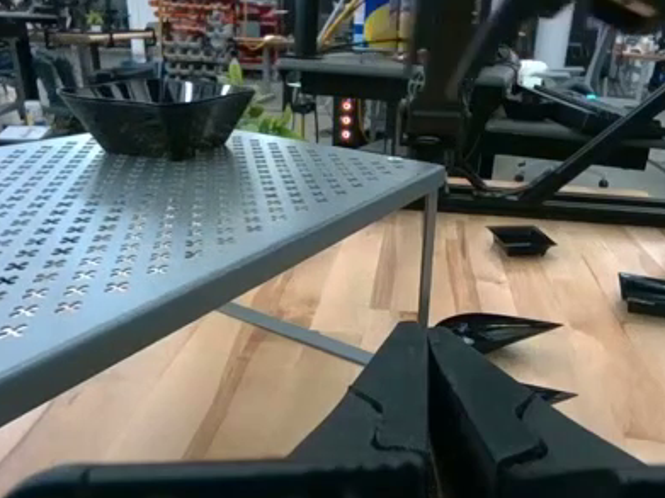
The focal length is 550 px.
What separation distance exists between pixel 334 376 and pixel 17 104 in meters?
3.587

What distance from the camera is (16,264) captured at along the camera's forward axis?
0.198 m

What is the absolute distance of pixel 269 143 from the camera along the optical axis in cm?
38.4

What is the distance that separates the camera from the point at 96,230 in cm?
22.9

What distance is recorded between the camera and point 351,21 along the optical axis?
1327 millimetres

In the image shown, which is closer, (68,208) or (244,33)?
(68,208)

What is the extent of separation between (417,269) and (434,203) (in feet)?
0.748

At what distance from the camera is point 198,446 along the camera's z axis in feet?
1.125

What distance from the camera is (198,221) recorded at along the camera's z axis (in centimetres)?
24.3

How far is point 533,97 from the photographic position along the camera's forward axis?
0.995 metres

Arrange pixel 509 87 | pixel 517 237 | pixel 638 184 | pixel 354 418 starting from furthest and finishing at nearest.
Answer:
pixel 509 87 > pixel 638 184 > pixel 517 237 > pixel 354 418

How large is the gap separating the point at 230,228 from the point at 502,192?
560 millimetres

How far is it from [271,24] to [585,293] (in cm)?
381.3

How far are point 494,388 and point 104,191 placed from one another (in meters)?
0.244

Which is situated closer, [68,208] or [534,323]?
[68,208]

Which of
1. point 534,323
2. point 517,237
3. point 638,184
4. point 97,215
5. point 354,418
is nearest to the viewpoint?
point 354,418

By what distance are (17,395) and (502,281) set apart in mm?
467

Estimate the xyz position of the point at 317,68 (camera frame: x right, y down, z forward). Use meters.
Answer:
(-0.027, -0.345, 1.063)

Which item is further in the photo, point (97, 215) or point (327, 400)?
point (327, 400)

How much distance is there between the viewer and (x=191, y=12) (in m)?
3.849

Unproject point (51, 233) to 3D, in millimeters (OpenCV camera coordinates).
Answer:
(-109, -6, 225)

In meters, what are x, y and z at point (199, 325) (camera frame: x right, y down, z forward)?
(-0.109, 0.064, 0.471)

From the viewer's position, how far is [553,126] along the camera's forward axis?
36.42 inches
